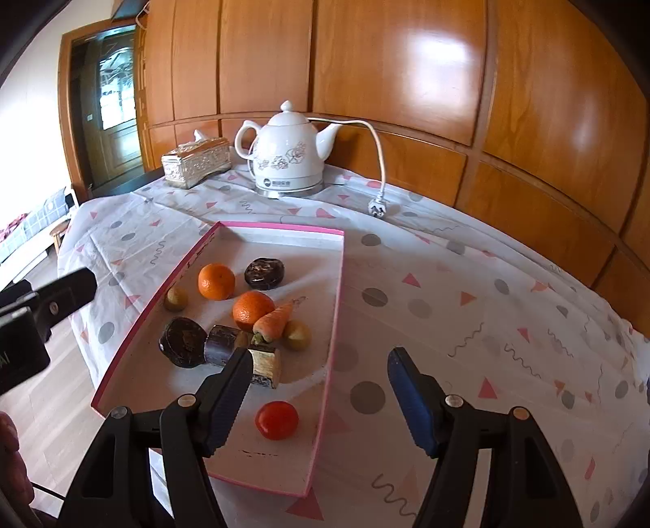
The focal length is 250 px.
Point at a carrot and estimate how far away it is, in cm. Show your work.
Location: (269, 327)
Endpoints: (267, 314), (280, 336)
Apparent size = √((280 − 267)² + (336 − 314)²) = 26 px
Actual size ≈ 2.1 cm
Depth = focal length × actual size ÷ apparent size = 250 × 2.1 ÷ 26 = 20.2 cm
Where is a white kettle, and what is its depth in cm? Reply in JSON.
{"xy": [289, 154], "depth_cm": 41.9}
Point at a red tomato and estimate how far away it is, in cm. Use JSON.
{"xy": [276, 420], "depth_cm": 15.0}
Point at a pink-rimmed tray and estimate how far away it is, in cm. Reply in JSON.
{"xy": [141, 380], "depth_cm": 17.7}
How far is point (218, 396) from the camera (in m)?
0.07
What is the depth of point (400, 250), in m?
0.35
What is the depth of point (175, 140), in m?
0.86
